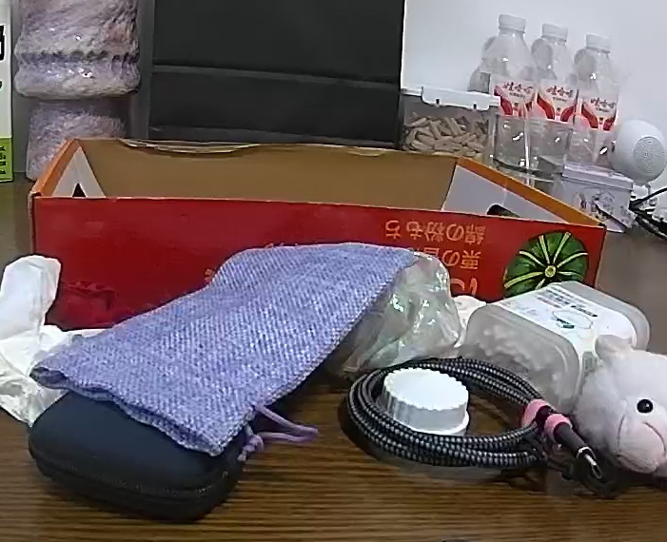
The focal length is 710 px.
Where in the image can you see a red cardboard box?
(307, 231)

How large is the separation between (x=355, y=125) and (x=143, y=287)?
43.1 centimetres

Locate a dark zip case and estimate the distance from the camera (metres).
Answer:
(127, 459), 0.210 metres

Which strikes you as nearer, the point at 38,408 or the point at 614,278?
the point at 38,408

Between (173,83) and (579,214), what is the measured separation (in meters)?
0.437

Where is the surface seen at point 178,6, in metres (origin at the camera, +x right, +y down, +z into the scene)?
(-0.147, -0.273, 0.677)

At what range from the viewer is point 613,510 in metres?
0.258

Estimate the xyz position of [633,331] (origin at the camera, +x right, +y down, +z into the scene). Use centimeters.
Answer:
(15.3, 2.6, 33.8)

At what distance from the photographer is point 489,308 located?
34.1 cm

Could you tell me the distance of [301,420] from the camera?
0.294 m

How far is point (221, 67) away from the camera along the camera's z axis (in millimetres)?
703

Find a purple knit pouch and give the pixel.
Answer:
(212,345)

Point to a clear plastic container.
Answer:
(545, 331)

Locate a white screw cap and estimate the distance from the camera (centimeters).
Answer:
[423, 402], 29.0 centimeters

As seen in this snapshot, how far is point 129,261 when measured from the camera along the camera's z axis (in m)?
0.352

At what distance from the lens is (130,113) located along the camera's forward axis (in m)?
0.754

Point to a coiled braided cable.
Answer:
(460, 440)

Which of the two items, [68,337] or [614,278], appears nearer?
[68,337]

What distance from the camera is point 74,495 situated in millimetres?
225

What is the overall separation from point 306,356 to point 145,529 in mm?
83

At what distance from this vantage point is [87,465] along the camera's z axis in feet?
0.689

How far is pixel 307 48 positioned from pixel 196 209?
41.4 centimetres
